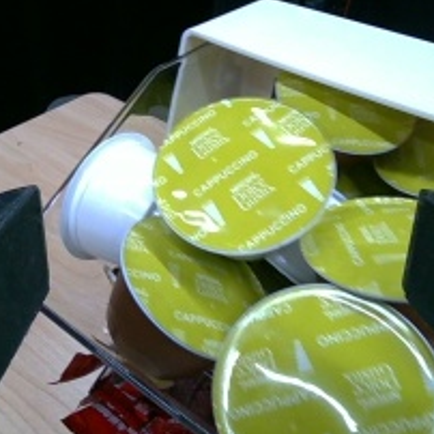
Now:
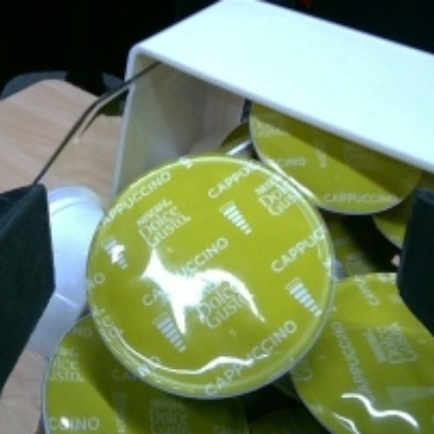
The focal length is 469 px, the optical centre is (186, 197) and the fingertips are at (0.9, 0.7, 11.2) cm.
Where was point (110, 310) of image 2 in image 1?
[170, 200]
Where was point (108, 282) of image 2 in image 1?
[168, 183]
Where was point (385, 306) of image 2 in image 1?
[377, 215]
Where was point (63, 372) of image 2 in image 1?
[134, 245]
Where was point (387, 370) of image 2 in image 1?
[374, 247]
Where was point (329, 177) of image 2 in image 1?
[337, 126]
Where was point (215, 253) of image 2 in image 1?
[248, 161]
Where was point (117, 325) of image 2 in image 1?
[174, 209]
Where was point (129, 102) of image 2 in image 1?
[181, 72]
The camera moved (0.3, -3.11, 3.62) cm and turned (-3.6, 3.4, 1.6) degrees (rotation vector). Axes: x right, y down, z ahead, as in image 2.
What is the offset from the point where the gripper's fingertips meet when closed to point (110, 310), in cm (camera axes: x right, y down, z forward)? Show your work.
In image 1: (170, 200)
Lens distortion: small
Corrected for the turn = (170, 200) rotated by (3.6, -3.4, -1.6) degrees = (142, 171)
Disparity in y = 171 − 310 = -139 px
Pixels from centre = 171 − 197 = -26 px
Depth = (focal length × move down − pixels from centre × move ahead) / disparity = (469 × (-3.11) − (-26) × 3.62) / (-139) = (-1458.59 − (-94.12)) / (-139) = -1364.47 / (-139) = 9.8 cm
Right of the camera = (x − centre x) × depth / focal length = (110 − 186) × 9.8 / 469 = -1.6 cm
Down from the camera = (y − centre y) × depth / focal length = (310 − 197) × 9.8 / 469 = 2.4 cm
Offset = (right, down, depth) − fingertips = (-1.6, 2.4, 9.8) − (0.9, 0.7, 11.2) = (-2.5, 1.7, -1.4) cm
Would closing now pinch that exact spot? maybe
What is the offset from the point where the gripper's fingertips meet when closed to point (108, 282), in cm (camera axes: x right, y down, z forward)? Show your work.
In image 1: (168, 183)
Lens distortion: small
Corrected for the turn = (168, 183) rotated by (3.6, -3.4, -1.6) degrees = (139, 154)
Disparity in y = 154 − 282 = -128 px
Pixels from centre = 154 − 197 = -43 px
Depth = (focal length × move down − pixels from centre × move ahead) / disparity = (469 × (-3.11) − (-43) × 3.62) / (-128) = (-1458.59 − (-155.66)) / (-128) = -1302.93 / (-128) = 10.2 cm
Right of the camera = (x − centre x) × depth / focal length = (108 − 186) × 10.2 / 469 = -1.7 cm
Down from the camera = (y − centre y) × depth / focal length = (282 − 197) × 10.2 / 469 = 1.8 cm
Offset = (right, down, depth) − fingertips = (-1.7, 1.8, 10.2) − (0.9, 0.7, 11.2) = (-2.6, 1.1, -1.0) cm
Would closing now pinch that exact spot? maybe
